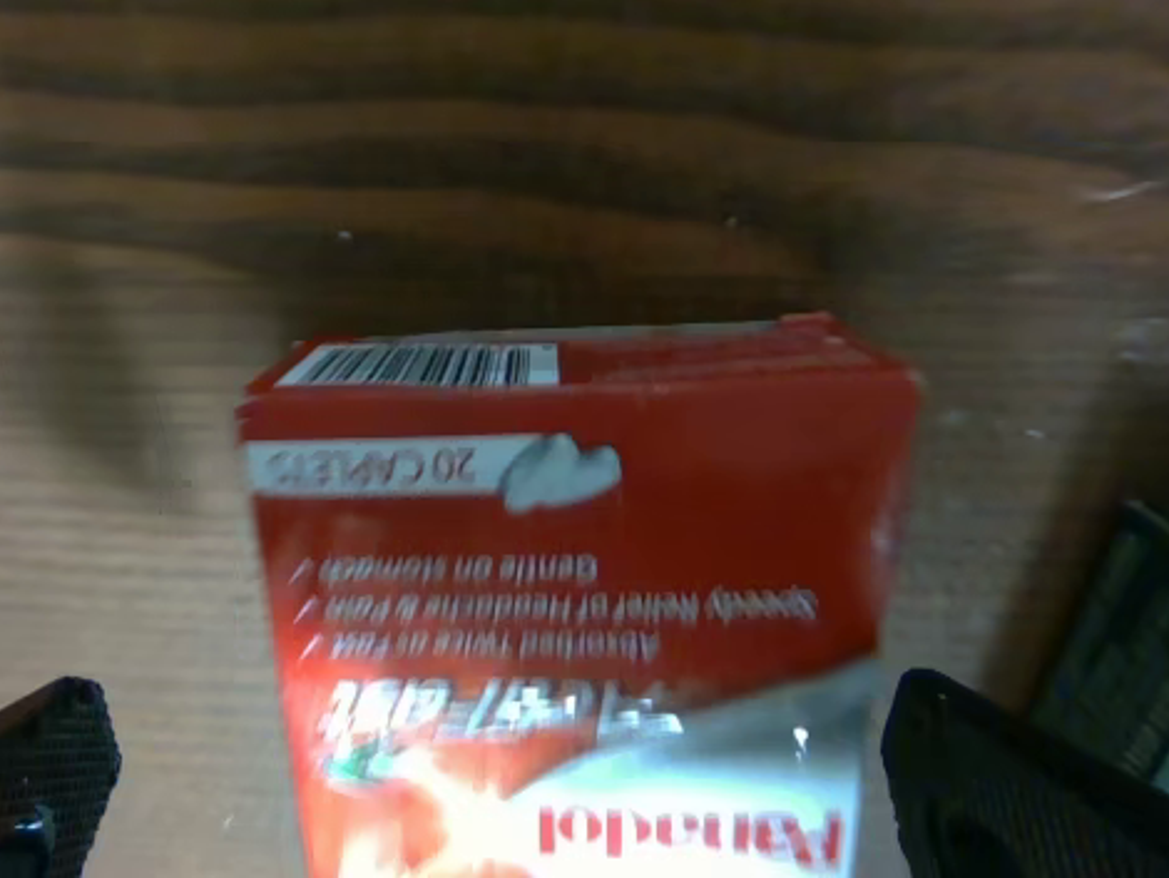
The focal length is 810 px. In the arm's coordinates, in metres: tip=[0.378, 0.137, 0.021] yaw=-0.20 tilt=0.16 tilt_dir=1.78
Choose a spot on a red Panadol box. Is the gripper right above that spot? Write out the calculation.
Red Panadol box: at (580, 508)
Going straight down, the gripper lands at: (471, 716)
Gap right in the image ≈ 0.012 m
Gap up in the image ≈ 0.027 m
Image right, in the arm's axes = (cos(yaw), sin(yaw)) = (cos(-0.20), sin(-0.20)) = (0.980, -0.199)
Image up, in the arm's axes = (-sin(yaw), cos(yaw)) = (0.199, 0.980)
Move = gap right × image right + gap up × image up = 0.012 × (0.980, -0.199) + 0.027 × (0.199, 0.980) = (0.017, 0.024) m
Goal = tip + move = (0.378, 0.137) + (0.017, 0.024) = (0.395, 0.161) m
Distance to move = √(0.017² + 0.024²) = 0.029 m
Lined up (within 0.02 m)? 0.029 ≥ 0.02, so no
